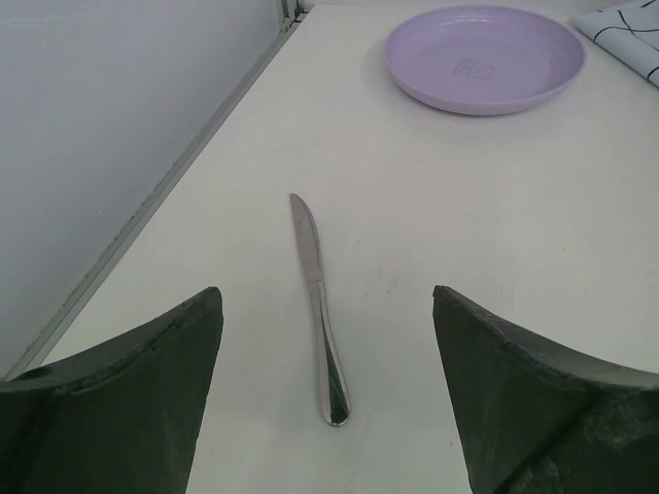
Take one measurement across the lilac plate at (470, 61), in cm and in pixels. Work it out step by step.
Actual size ≈ 19.2 cm
Edge pixels: (387, 60), (584, 60)
Apparent size = 584 - 387 = 197 px
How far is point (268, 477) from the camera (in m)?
0.216
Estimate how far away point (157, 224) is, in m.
0.338
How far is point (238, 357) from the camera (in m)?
0.260
